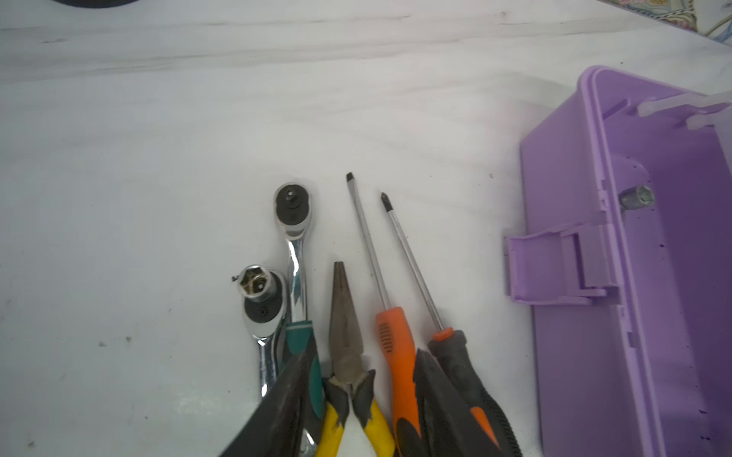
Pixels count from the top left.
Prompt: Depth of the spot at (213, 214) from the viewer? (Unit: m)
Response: Close to 0.181 meters.

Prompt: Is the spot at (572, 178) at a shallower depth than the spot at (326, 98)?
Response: Yes

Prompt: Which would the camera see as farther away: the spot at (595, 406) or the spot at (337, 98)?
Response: Probably the spot at (337, 98).

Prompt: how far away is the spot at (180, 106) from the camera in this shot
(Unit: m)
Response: About 0.200 meters from the camera.

